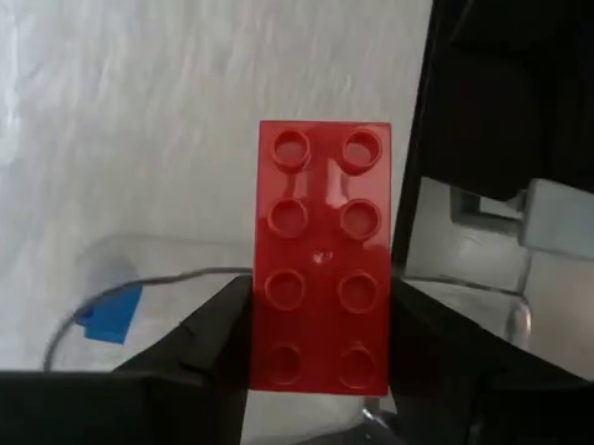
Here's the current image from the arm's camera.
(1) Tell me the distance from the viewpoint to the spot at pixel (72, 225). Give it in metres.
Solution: 0.208
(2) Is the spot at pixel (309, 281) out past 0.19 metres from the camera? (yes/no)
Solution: No
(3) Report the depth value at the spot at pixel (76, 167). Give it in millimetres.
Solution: 204
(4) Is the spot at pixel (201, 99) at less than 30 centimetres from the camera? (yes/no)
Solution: Yes
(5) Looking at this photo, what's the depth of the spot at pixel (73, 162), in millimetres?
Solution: 203
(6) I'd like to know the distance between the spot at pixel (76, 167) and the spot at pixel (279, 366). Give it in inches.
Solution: 6.8
